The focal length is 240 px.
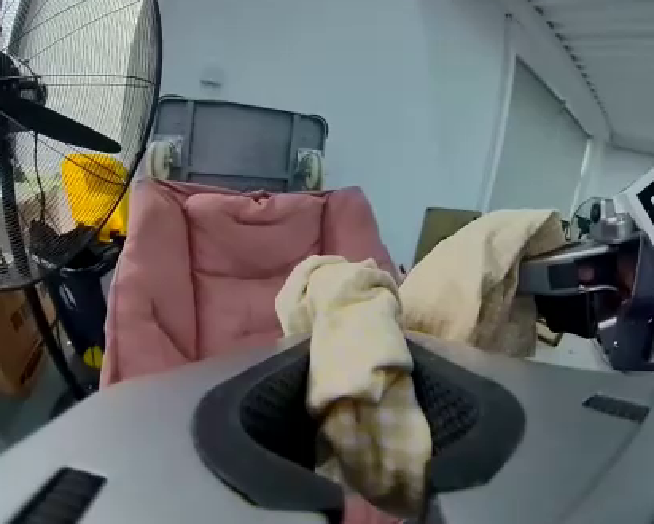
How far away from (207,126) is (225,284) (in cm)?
60.1

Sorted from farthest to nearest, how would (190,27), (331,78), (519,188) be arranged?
(519,188) → (331,78) → (190,27)

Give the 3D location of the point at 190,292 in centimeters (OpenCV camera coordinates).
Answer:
(-32.1, 7.9, 54.5)

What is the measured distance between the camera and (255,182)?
889mm

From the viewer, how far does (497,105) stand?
1404 millimetres

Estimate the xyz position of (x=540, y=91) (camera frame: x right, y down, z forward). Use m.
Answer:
(2.411, -1.835, 1.669)

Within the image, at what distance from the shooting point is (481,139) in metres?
1.48

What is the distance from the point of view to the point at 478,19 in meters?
1.00

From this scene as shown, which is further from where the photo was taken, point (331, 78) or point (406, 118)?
point (406, 118)

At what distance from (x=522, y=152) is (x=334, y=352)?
300.5cm

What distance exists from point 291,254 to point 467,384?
614 mm

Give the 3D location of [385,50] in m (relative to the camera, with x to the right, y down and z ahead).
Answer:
(0.301, -1.135, 0.967)

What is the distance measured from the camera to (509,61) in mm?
1217

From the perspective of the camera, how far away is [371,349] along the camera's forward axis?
0.281 ft

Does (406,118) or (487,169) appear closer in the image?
(406,118)

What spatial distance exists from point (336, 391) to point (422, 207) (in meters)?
1.65

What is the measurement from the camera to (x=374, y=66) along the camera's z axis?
99.7cm

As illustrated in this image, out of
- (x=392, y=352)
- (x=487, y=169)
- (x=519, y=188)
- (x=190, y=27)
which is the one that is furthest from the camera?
(x=519, y=188)

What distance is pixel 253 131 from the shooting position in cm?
82.7

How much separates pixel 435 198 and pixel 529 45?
1.96m

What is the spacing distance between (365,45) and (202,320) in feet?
4.56

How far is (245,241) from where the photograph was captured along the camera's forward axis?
1.969ft

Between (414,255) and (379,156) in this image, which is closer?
(379,156)
